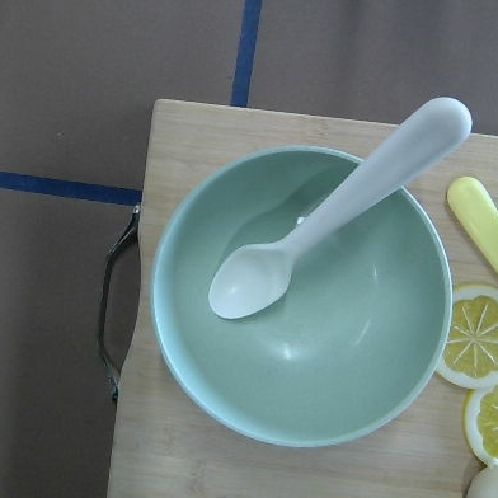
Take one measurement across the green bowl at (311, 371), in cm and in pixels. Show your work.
True size ≈ 13.4 cm
Opposite edges: (302, 148), (302, 446)
Apparent size = 446 - 148 = 298 px
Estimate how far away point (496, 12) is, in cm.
34.8
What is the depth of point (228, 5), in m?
0.353
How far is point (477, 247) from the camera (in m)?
0.337
